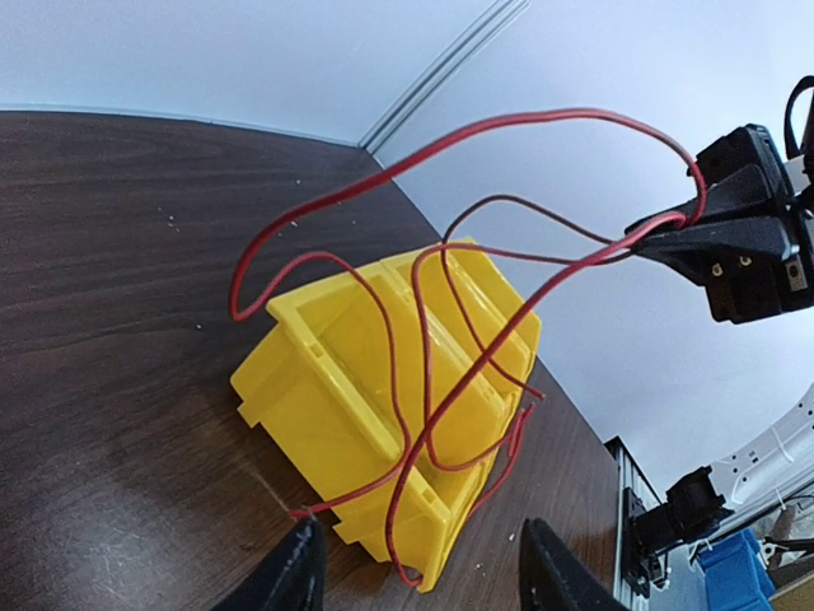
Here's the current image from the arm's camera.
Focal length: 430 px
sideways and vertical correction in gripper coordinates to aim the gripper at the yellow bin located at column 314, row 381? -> 53 millimeters to the left, 27 millimeters down.
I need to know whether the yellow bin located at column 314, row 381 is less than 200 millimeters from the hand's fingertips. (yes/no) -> Yes.
